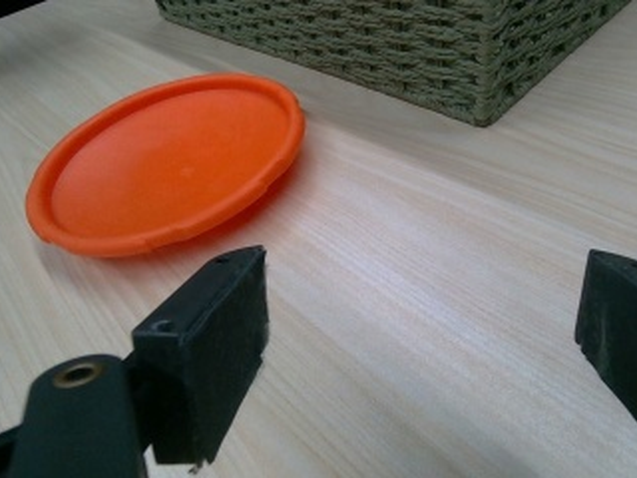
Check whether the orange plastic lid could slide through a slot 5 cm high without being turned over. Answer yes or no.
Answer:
yes
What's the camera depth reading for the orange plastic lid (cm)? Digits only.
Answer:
25.2
